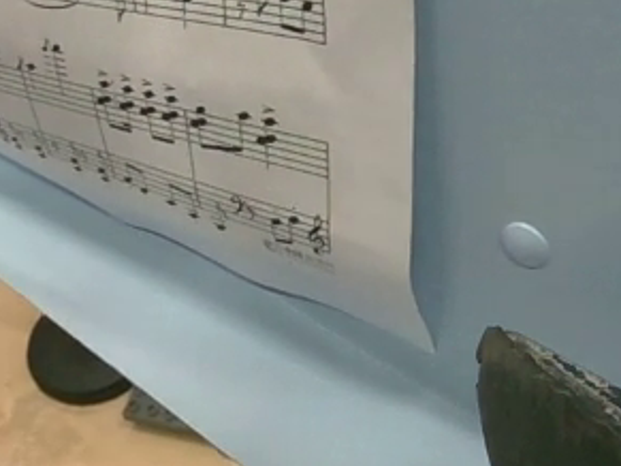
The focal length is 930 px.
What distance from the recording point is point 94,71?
0.611 feet

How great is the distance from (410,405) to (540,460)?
70 millimetres

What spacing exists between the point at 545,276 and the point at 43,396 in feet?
2.194

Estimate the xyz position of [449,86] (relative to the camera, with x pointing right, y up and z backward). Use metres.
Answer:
(0.021, 0.022, -0.146)

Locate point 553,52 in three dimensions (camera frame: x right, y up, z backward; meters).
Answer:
(0.033, 0.025, -0.132)

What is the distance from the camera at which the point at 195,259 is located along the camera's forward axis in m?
0.219

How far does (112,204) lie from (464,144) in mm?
96

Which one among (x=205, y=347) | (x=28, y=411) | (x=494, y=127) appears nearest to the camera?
(x=494, y=127)

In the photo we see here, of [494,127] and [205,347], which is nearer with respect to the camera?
[494,127]

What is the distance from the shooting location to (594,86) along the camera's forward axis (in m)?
0.131

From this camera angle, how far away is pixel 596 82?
130 mm

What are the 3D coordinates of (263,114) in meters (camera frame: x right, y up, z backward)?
(-0.009, 0.021, -0.168)

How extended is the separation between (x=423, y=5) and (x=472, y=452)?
0.087 metres

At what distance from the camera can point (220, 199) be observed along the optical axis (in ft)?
0.611

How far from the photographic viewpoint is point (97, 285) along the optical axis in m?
0.218

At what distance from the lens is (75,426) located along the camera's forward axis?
2.406 ft

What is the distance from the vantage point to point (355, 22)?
14.8cm

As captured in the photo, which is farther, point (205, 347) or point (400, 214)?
point (205, 347)

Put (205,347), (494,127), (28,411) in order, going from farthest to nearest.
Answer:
(28,411), (205,347), (494,127)

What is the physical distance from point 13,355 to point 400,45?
0.713 m

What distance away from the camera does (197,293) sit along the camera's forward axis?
0.213m

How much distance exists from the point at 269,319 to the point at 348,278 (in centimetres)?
3.5
